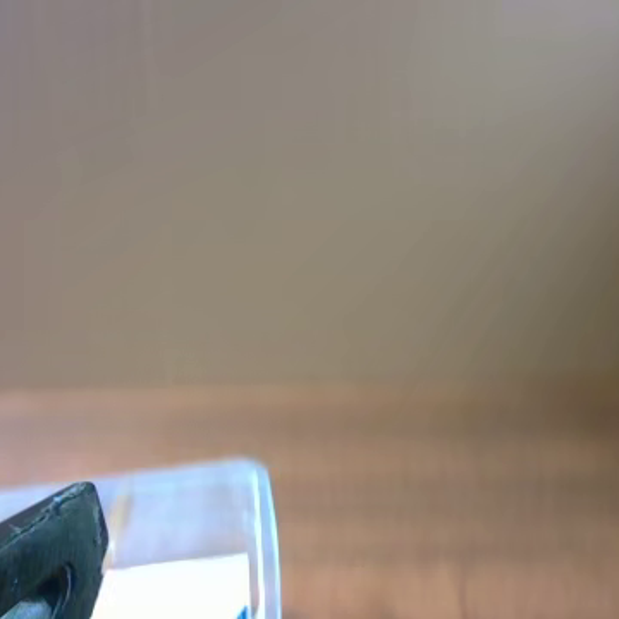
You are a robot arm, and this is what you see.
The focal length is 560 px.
How much does the wrist need to advance for the fingertips to be even with the container seen at [212, 504]?
Answer: 7.2 inches
Left or right of the claw is the container seen at [212, 504]?
Answer: left
